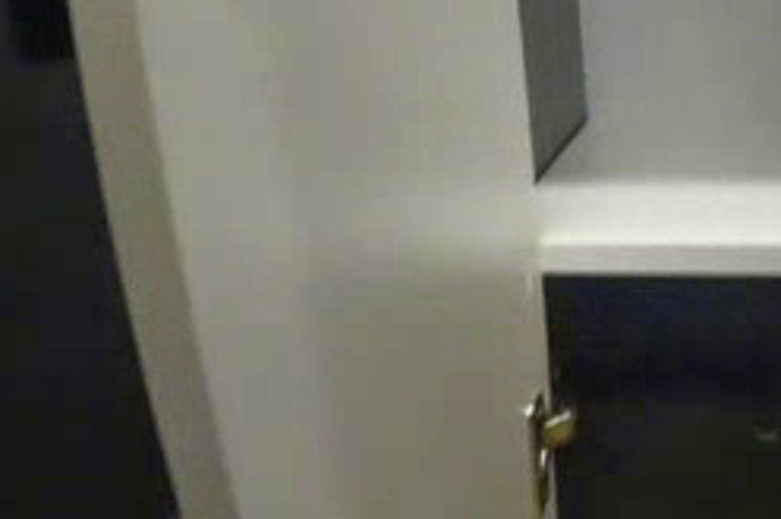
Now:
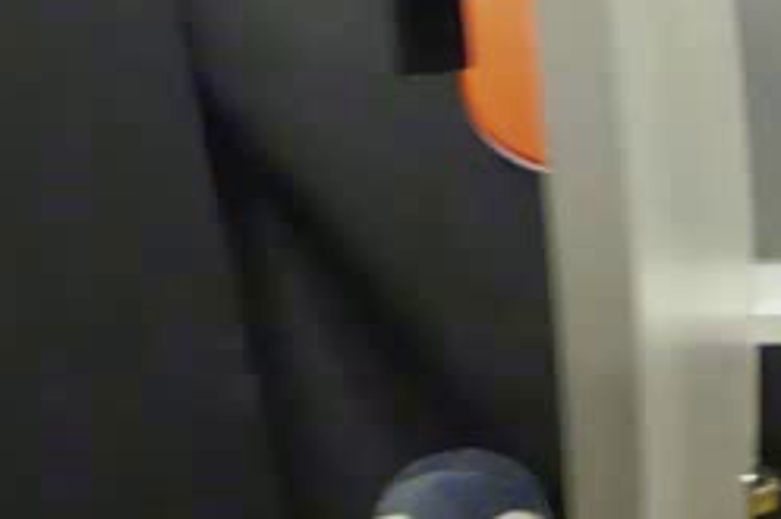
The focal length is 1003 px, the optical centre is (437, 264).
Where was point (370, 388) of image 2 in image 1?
hidden
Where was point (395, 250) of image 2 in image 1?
hidden
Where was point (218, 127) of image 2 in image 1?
hidden
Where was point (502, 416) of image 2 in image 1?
hidden
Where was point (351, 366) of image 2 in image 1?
hidden
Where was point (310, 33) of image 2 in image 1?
out of view
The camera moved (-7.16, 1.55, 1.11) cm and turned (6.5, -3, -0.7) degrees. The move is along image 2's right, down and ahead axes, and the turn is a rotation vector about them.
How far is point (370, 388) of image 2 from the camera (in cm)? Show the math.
Match in image 1: hidden, so can't triangulate
Estimated depth ≈ 106.9 cm
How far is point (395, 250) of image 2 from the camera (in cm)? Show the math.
Match in image 1: hidden, so can't triangulate
Estimated depth ≈ 101.2 cm
